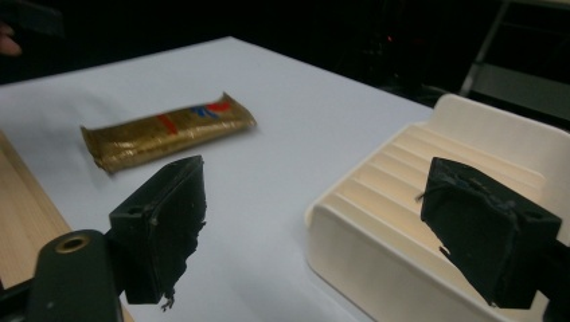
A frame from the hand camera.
The packet at (168, 132) lies at a distance from point (330, 189) of about 212 millimeters.
In this image, the depth of the packet at (168, 132) is roughly 347 millimeters.
The additional distance from the camera to point (174, 130), beyond point (464, 145), is 59 millimeters.
